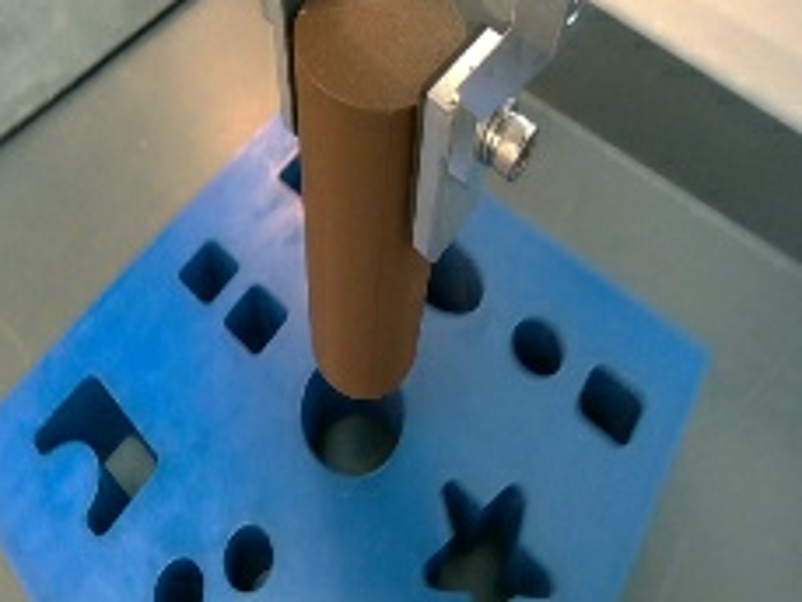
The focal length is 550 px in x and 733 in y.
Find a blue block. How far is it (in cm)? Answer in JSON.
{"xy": [197, 519], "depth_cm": 20.8}
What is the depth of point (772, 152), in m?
0.29
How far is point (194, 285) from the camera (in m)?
0.27
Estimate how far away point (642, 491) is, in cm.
20.6
